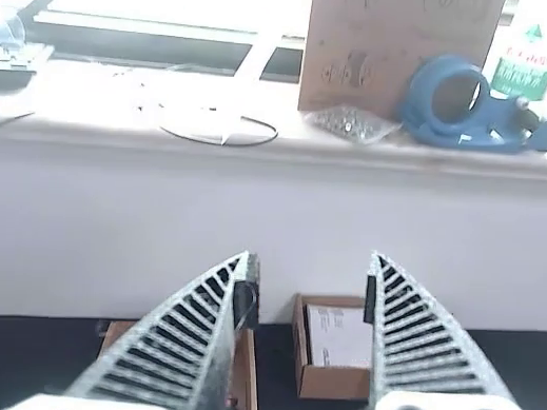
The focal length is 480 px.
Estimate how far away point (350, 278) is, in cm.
56.5
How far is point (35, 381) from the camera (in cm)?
49.6
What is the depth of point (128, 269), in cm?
53.7
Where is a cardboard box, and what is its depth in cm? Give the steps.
Location: (393, 7)
Endpoints: (310, 19), (493, 35)
Size in pixels = √((493 - 310)² + (35 - 19)²) = 184 px
Real size ≈ 17.6 cm
Depth = focal length · real size / size in pixels = 480 · 17.6 / 184 = 45.9 cm
